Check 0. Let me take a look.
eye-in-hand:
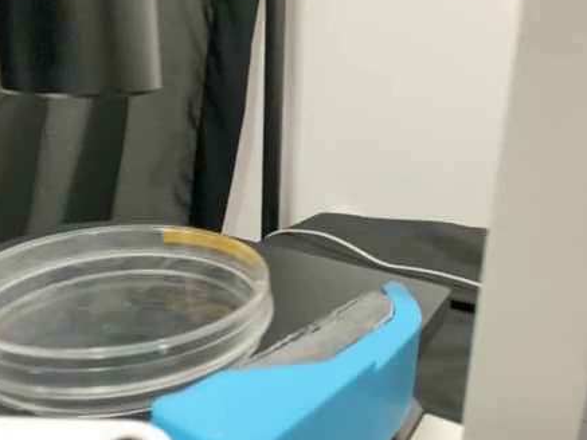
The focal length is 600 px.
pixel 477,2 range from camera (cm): 88.0
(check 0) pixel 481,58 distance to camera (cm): 89.8
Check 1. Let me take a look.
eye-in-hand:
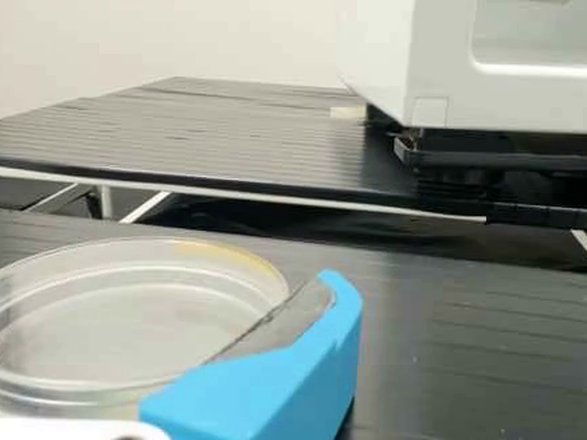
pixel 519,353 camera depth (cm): 18.5
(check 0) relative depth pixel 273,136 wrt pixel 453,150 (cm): 17.6
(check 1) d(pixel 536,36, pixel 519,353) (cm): 54.3
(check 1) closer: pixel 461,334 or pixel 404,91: pixel 461,334
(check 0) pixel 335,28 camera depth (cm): 101.8
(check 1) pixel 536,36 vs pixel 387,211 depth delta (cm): 26.1
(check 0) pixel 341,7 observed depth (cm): 100.0
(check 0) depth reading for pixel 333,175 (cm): 110.3
